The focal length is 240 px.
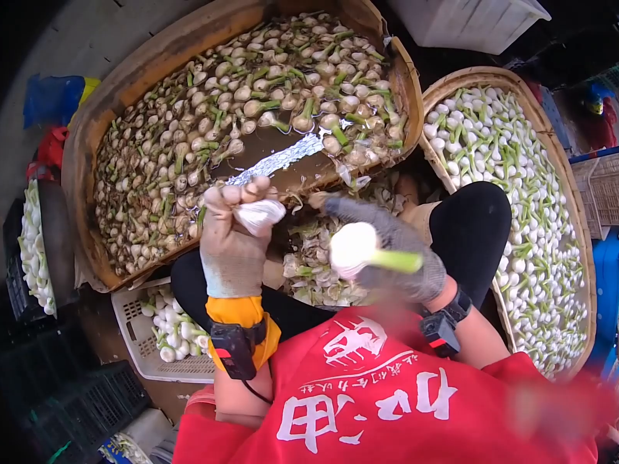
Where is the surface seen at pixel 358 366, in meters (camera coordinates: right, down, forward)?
(0.052, 0.150, 0.232)

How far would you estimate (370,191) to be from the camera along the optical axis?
722 millimetres

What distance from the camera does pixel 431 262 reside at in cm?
22.8

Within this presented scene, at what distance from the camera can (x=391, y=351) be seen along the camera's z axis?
0.757 ft

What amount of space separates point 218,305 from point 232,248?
0.07 m

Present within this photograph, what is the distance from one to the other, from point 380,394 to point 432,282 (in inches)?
5.09

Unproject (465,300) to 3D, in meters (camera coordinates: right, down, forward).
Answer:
(0.188, 0.083, 0.237)

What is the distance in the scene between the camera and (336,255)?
0.21m

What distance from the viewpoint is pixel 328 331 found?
0.30m

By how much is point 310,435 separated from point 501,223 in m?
0.44

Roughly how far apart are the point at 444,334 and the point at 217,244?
268mm

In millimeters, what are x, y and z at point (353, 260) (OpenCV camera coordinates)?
(39, 25, 207)

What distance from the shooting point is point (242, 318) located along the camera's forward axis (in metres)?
0.25

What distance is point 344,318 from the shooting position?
31.8 centimetres

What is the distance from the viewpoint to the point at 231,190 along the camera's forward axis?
0.807 feet

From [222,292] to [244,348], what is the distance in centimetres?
6.6

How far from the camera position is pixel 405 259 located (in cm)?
17.0
